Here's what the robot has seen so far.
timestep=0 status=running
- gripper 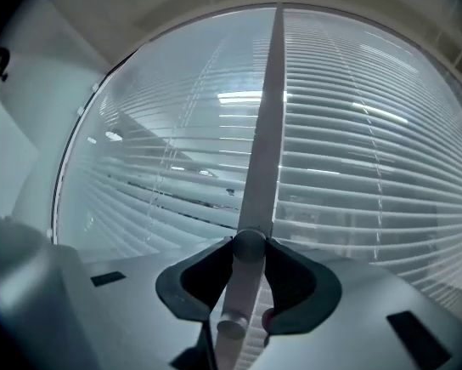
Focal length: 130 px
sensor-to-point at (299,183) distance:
14 centimetres.
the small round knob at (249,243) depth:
11 centimetres.
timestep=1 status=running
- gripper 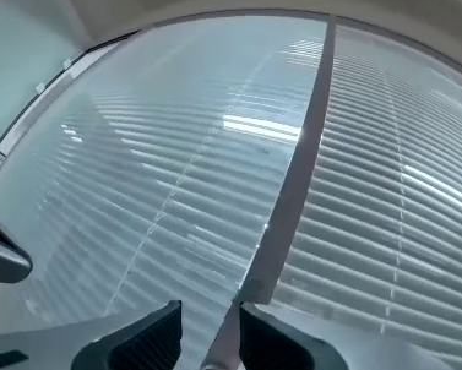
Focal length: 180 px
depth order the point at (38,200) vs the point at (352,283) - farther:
The point at (38,200).
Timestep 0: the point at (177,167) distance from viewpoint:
21 centimetres.
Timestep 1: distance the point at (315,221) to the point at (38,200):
59 centimetres.
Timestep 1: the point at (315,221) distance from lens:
21 centimetres.
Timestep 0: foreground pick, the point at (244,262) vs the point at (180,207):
The point at (244,262).
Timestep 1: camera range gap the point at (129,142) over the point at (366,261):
18 centimetres.
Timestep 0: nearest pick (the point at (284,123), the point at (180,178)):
The point at (284,123).
